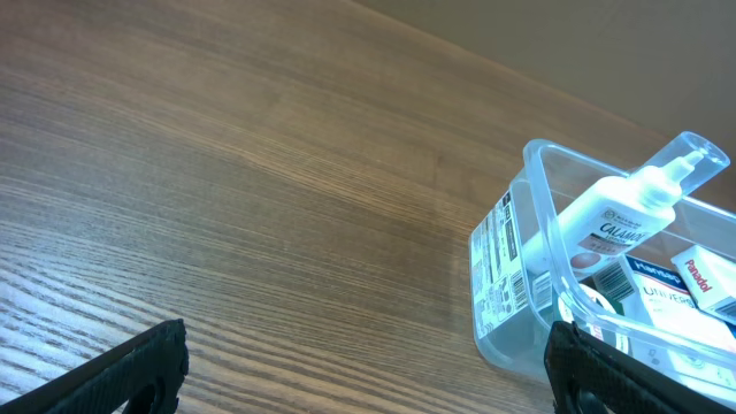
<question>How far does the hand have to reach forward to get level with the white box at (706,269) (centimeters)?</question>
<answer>15.9 cm in the pointing direction.</answer>
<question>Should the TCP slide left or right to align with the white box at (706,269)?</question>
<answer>Right for the white box at (706,269).</answer>
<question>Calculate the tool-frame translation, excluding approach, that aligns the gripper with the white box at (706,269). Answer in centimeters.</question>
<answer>Move 25.4 cm to the right and 9.2 cm down.</answer>
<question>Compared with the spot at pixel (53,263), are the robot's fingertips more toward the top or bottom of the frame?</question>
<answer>The robot's fingertips are nearer the bottom of the frame than the spot at pixel (53,263).</answer>
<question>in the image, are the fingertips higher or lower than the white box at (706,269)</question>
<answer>In the image, the fingertips appear lower than the white box at (706,269).</answer>
